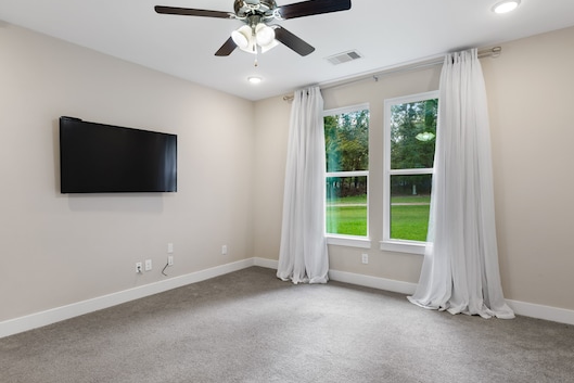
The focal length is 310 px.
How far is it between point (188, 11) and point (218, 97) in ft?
8.91

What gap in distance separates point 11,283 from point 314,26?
3.53 meters

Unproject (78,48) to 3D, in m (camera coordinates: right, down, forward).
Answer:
(-2.14, -1.47, 3.16)

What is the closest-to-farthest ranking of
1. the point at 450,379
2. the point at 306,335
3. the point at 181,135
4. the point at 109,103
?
the point at 450,379
the point at 306,335
the point at 109,103
the point at 181,135

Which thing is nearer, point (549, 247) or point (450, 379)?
point (450, 379)

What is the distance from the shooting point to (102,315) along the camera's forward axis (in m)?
3.20

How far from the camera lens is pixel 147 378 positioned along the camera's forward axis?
215 cm

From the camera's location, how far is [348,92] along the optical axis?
14.0 ft

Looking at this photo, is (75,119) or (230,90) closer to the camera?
(75,119)

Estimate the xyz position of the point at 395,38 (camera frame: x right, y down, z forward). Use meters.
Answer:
(1.07, -1.52, 3.06)

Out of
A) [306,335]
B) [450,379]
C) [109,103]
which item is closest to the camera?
[450,379]

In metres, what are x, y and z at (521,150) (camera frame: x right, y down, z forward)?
(2.34, -0.42, 3.11)

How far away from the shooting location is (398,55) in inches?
137

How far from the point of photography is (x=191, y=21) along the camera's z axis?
270cm

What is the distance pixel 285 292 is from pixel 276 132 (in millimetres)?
2456

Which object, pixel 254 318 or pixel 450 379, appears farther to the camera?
pixel 254 318

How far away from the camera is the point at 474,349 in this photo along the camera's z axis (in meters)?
2.51

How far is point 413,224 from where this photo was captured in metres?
3.89

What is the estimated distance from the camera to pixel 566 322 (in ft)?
9.59

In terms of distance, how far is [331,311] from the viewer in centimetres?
329

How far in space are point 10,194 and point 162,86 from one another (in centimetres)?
199

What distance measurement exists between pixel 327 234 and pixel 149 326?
2501 millimetres

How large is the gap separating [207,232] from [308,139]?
197 centimetres
